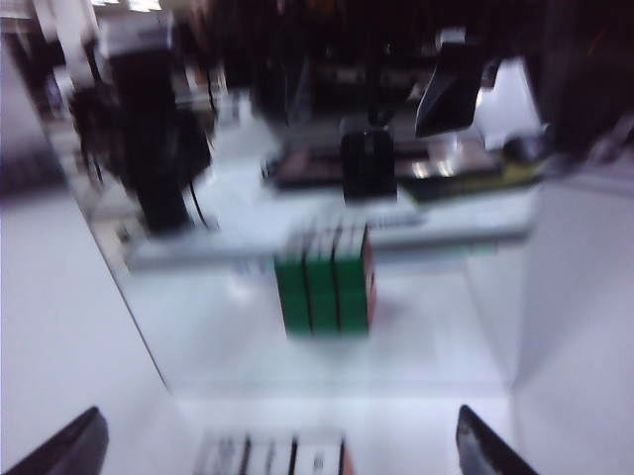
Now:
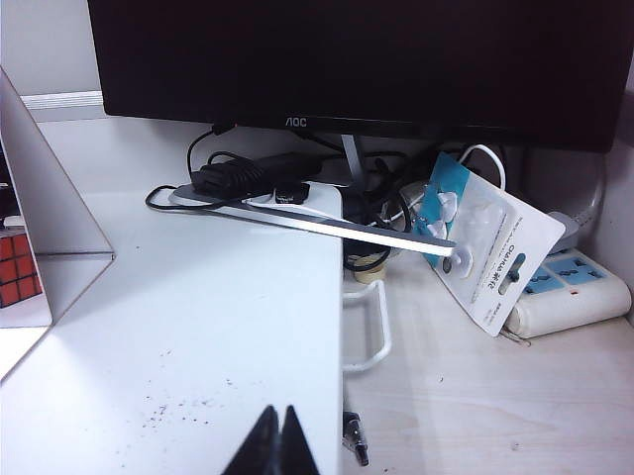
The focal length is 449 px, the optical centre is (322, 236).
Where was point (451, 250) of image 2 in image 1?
out of view
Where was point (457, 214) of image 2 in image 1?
out of view
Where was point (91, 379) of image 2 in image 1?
out of view
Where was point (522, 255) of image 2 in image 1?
out of view
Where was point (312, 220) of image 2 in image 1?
out of view
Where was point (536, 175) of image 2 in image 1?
out of view
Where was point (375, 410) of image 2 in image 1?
out of view
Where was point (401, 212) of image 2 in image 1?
out of view
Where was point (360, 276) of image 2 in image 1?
out of view
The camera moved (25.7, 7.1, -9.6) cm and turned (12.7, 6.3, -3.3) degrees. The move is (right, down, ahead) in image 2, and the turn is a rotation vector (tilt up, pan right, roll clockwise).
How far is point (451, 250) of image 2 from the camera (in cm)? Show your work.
In image 1: out of view, so can't triangulate
Depth: about 37.1 cm
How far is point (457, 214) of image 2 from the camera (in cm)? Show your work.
In image 1: out of view, so can't triangulate
Depth: about 42.1 cm
